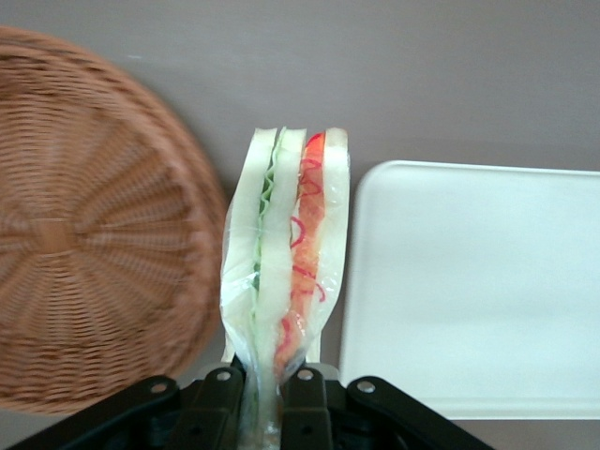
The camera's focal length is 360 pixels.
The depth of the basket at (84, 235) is 303 mm.
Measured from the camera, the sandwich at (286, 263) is 129 mm away.
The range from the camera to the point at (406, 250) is 337 mm.
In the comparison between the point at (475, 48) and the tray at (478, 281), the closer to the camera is the point at (475, 48).
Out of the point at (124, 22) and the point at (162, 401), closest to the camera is the point at (162, 401).
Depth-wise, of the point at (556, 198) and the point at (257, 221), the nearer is the point at (257, 221).
